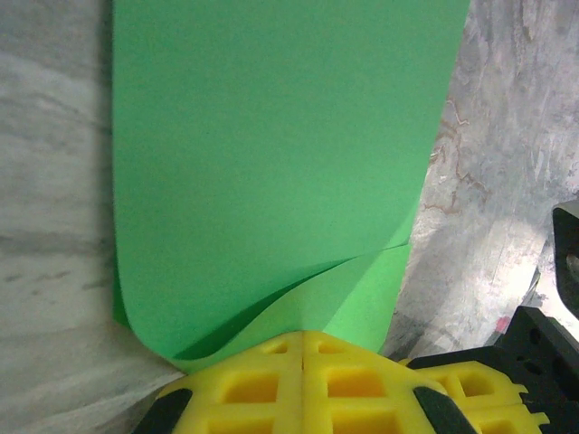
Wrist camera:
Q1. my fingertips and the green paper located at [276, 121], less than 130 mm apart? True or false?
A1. True.

